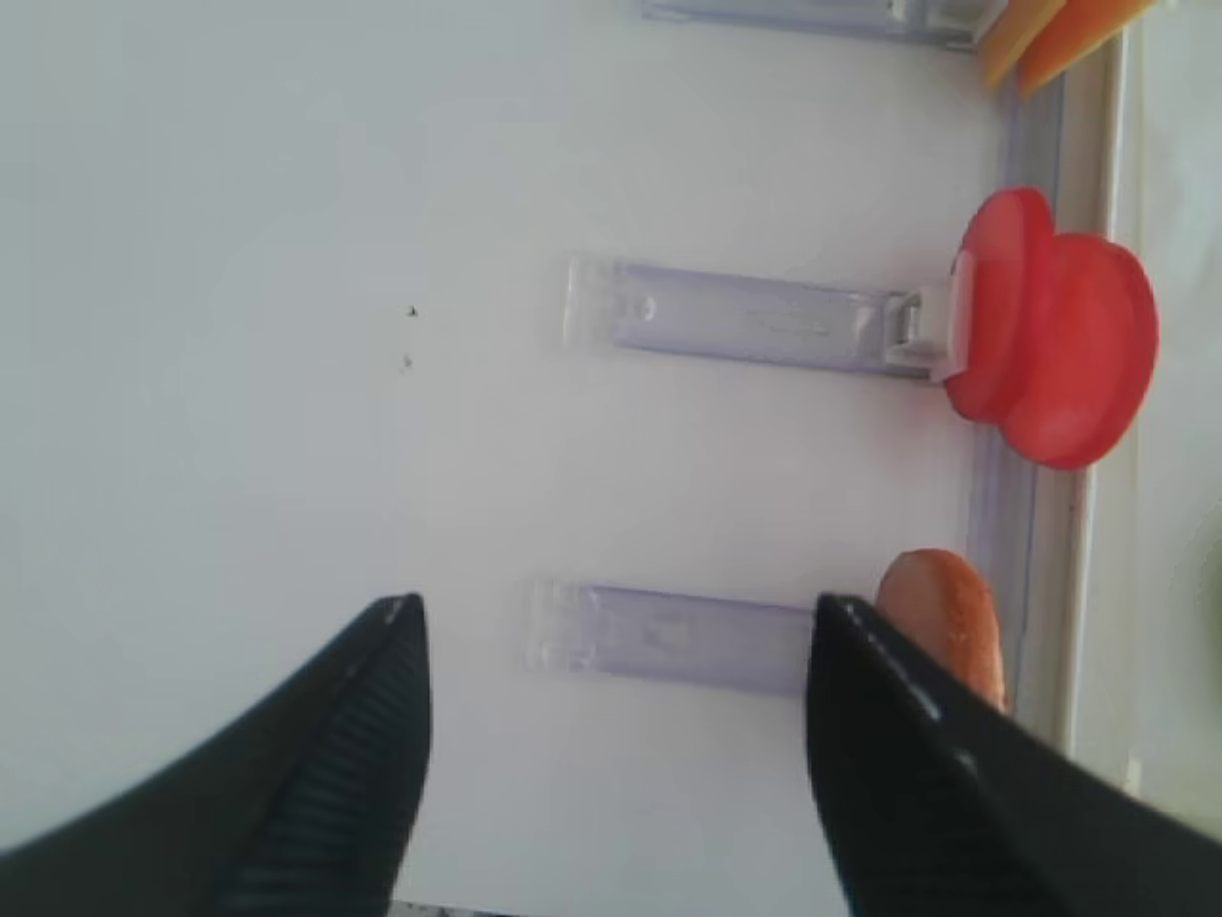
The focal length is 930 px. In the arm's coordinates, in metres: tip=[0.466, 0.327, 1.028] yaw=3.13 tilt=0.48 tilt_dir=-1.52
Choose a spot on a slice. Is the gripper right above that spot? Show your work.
Slice: pixel (936, 600)
Going straight down, the gripper lands at: (631, 554)
Gap right in the image ≈ 0.094 m
Gap up in the image ≈ -0.011 m
Image right, in the arm's axes = (cos(yaw), sin(yaw)) = (cos(3.13), sin(3.13)) = (-1.000, 0.012)
Image up, in the arm's axes = (-sin(yaw), cos(yaw)) = (-0.012, -1.000)
Move = gap right × image right + gap up × image up = 0.094 × (-1.000, 0.012) + (-0.011) × (-0.012, -1.000) = (-0.094, 0.012) m
Target = tip + move = (0.466, 0.327) + (-0.094, 0.012) = (0.372, 0.339) m
Length of the move = √((-0.094)² + 0.012²) = 0.095 m
Lined up (within 0.02 m)? 0.095 ≥ 0.02, so no
